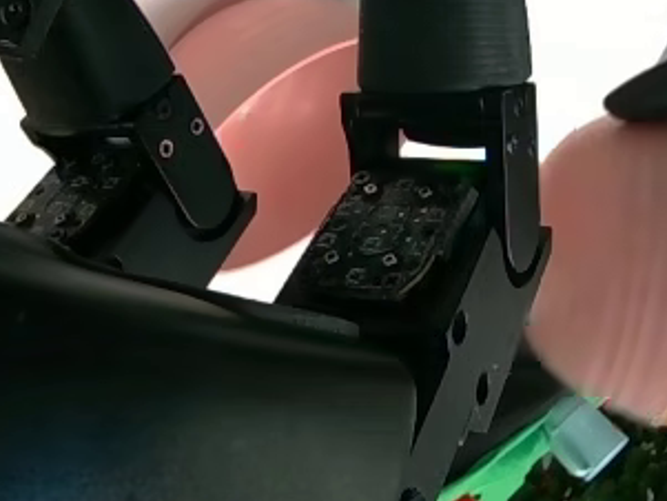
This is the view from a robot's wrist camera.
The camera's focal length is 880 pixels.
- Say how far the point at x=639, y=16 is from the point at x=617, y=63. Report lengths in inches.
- 2.0 in
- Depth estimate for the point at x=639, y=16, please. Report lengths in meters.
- 0.620 m
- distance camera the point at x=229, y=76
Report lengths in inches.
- 11.4 in
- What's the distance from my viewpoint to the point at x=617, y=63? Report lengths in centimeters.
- 66.3 cm
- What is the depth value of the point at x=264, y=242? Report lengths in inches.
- 14.5 in
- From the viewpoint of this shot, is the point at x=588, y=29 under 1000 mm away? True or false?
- true
